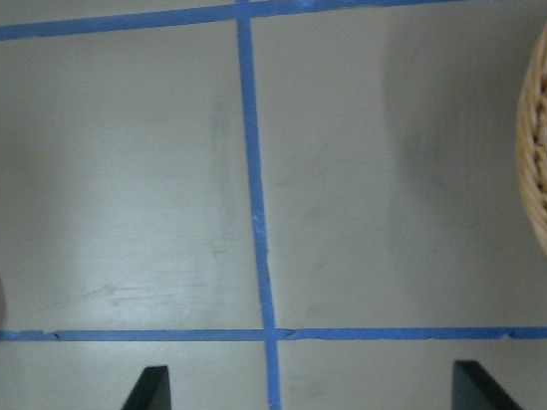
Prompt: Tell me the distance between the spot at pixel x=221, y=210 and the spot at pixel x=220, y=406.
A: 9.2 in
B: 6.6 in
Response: B

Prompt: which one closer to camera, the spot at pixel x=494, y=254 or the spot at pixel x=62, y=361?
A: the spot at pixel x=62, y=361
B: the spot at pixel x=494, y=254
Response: B

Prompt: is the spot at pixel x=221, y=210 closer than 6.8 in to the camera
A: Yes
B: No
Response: B

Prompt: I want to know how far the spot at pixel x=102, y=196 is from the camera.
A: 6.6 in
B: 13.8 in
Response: B

